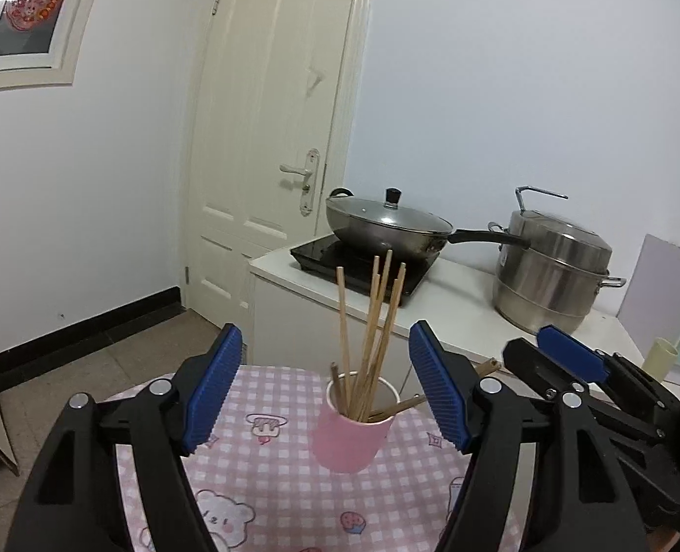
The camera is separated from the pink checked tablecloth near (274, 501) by 10 inches.
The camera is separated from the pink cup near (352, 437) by 11 inches.
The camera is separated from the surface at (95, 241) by 44 inches.
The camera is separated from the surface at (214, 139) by 49 inches.
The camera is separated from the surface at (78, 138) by 33 inches.
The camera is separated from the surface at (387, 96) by 34 inches.
